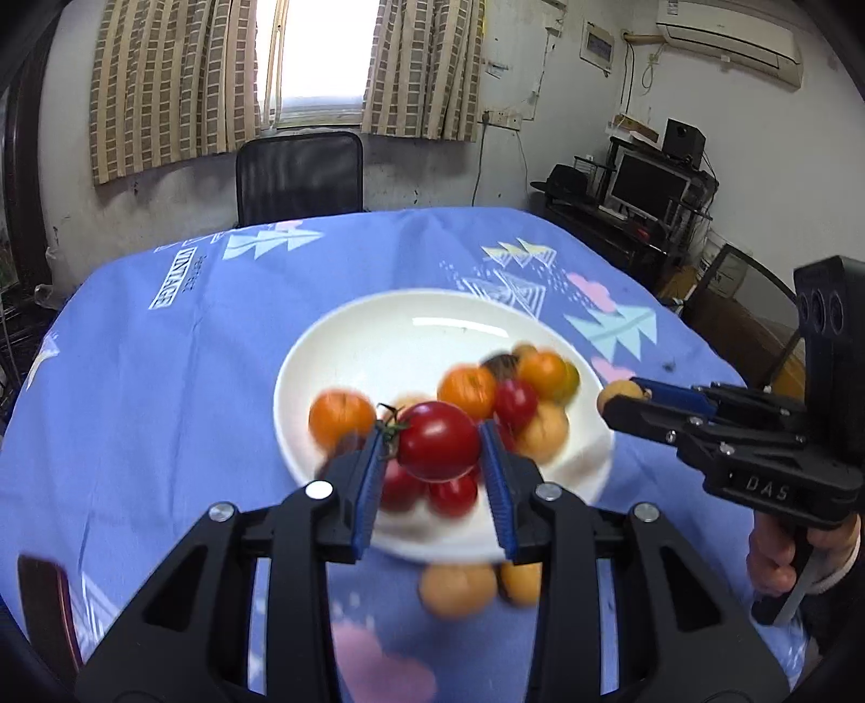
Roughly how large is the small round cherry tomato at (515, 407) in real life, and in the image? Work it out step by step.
True size ≈ 3.3 cm
Edges: (512, 430), (519, 380)
Apparent size = √((519 - 512)² + (430 - 380)²) = 50 px
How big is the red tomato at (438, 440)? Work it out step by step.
True size ≈ 2.8 cm
Edges: (438, 401), (438, 481)
Apparent size = 481 - 401 = 80 px
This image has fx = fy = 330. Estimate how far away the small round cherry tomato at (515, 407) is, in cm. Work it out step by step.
Depth = focal length · true size / apparent size = 330 · 3.3 / 50 = 21.8 cm
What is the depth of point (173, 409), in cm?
21.3
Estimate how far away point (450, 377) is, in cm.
23.1
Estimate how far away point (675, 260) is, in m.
1.182
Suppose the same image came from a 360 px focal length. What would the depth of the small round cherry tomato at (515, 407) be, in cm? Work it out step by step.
Depth = focal length · true size / apparent size = 360 · 3.3 / 50 = 23.8 cm
